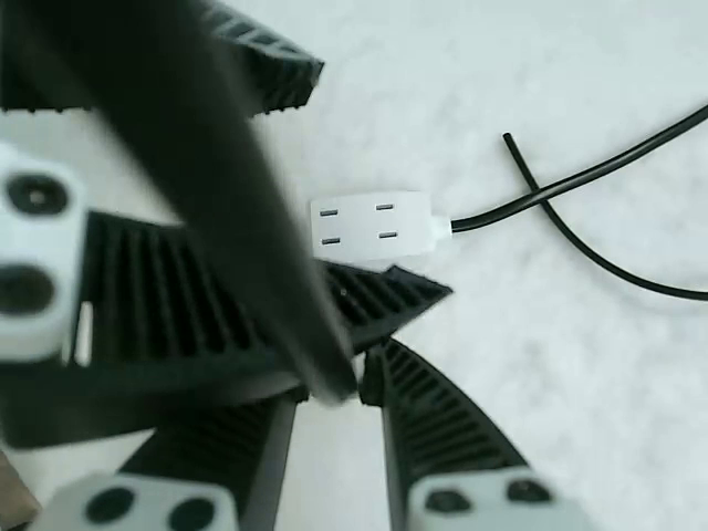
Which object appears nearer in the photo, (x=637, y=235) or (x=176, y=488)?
(x=176, y=488)

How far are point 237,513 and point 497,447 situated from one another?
0.144 ft

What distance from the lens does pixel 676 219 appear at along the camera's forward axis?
19.4 centimetres

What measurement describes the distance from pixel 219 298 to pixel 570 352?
0.15 m

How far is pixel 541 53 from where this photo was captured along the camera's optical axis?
23.1 cm

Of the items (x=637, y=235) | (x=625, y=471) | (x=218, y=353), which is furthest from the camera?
(x=637, y=235)

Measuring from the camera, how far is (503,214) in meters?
0.20

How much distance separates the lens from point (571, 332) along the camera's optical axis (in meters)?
0.18

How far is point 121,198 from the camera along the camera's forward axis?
8.90 inches

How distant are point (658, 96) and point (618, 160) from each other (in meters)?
0.04

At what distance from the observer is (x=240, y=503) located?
2.99 inches

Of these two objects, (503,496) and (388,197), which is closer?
(503,496)

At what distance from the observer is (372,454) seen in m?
0.17

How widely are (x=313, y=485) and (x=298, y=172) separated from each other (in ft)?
0.42

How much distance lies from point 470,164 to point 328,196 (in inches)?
2.47

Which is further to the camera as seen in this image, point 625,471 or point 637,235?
point 637,235

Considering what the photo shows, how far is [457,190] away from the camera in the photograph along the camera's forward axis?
0.685 feet

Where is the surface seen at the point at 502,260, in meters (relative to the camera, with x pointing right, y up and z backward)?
(0.054, 0.002, -0.196)

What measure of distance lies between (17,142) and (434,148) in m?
0.20

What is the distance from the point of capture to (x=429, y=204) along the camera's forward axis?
208 mm

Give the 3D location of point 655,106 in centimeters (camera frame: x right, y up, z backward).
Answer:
(12.4, 6.8, -21.3)

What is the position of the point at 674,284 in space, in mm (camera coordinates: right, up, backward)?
(114, -7, -185)

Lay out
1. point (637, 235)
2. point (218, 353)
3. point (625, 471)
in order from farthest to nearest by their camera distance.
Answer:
point (637, 235) → point (625, 471) → point (218, 353)
